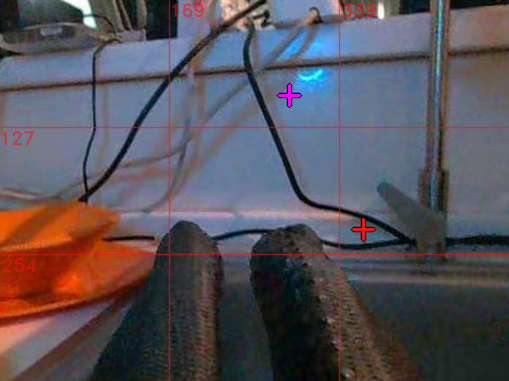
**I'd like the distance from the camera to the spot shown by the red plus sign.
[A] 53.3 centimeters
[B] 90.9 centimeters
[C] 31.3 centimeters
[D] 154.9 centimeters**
A

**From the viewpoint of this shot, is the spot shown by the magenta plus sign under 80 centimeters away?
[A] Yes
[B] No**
A

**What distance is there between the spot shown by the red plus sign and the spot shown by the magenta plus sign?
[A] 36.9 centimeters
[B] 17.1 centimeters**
B

